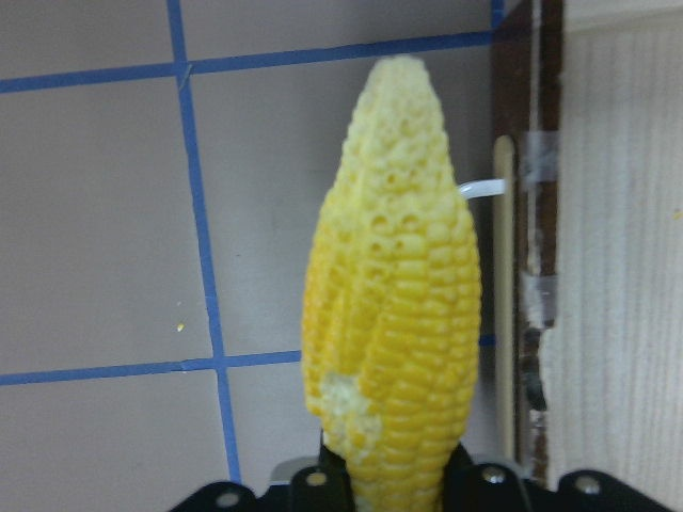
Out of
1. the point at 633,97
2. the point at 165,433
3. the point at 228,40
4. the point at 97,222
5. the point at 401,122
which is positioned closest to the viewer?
the point at 401,122

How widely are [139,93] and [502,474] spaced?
1.288ft

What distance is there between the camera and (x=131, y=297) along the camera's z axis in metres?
0.43

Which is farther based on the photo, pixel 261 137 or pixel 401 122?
pixel 261 137

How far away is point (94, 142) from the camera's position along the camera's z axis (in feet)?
1.33

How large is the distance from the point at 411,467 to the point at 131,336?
37.7 cm

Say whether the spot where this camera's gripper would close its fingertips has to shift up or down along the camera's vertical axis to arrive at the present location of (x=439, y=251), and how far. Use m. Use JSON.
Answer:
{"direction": "up", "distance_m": 0.059}

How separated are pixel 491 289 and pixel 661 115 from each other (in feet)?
0.59

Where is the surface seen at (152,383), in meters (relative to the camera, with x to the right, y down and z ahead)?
(-0.173, 0.113, 0.444)

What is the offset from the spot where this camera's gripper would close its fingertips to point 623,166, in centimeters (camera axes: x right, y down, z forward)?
(16.1, -11.4, 14.6)

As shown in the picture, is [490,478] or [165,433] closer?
[490,478]

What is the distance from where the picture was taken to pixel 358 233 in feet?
0.37

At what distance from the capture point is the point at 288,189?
41.1 centimetres

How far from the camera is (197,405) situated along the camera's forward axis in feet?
1.47

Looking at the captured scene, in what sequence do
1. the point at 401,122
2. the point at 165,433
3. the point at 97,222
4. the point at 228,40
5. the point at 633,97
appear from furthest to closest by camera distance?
the point at 165,433 → the point at 97,222 → the point at 228,40 → the point at 633,97 → the point at 401,122

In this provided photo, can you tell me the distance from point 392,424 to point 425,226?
4.7 centimetres

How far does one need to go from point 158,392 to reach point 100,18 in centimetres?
31.5

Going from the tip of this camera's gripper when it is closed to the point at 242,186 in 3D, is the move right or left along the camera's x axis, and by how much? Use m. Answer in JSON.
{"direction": "left", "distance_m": 0.097}

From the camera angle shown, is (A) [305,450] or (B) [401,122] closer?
(B) [401,122]

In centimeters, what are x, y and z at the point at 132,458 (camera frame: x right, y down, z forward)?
(-19.6, 18.6, 45.9)

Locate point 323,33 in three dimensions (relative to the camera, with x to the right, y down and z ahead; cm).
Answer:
(-1.6, -17.6, 38.8)

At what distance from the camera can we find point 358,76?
39.4cm

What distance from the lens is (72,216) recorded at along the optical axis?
416 mm

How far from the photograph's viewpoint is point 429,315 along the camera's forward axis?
113mm

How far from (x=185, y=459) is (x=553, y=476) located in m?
0.32

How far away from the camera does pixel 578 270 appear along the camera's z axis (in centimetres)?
32.2

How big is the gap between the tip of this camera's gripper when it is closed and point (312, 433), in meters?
0.31
